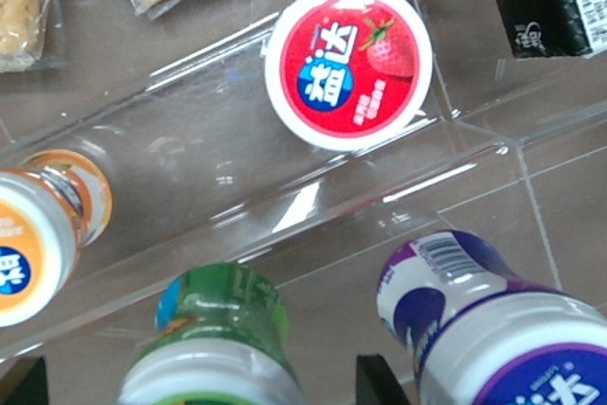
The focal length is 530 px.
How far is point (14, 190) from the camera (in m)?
0.183
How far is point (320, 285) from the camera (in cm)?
35.7
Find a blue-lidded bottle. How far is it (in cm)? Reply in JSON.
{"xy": [527, 363], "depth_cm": 12.1}
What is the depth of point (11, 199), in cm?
18.1
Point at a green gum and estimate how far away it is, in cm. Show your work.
Position in the image: (205, 404)
Edges: (122, 385), (298, 385)
Size in the image = 298 - 122 = 176 px
Physical size: about 4.5 cm
Depth = focal length * physical size / size in the image = 530 * 4.5 / 176 = 13.6 cm
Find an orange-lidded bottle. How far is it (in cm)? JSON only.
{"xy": [3, 242], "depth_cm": 18.3}
